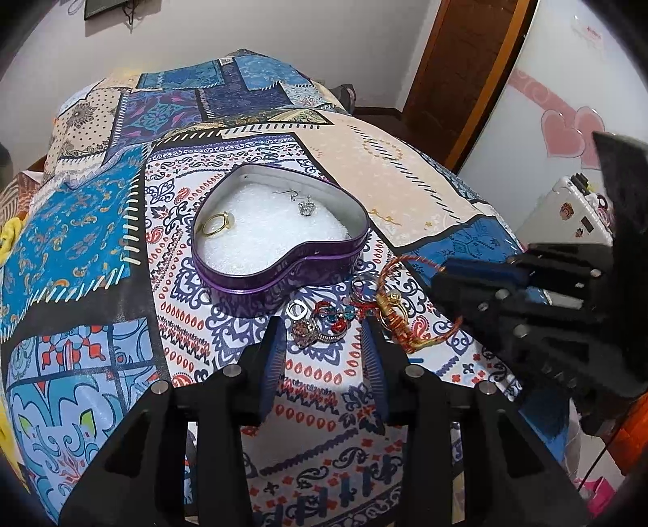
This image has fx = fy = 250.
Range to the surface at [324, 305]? 13.7cm
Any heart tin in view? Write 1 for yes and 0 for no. 1
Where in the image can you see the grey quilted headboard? grey quilted headboard not found
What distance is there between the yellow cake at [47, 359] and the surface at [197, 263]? no yellow cake in view
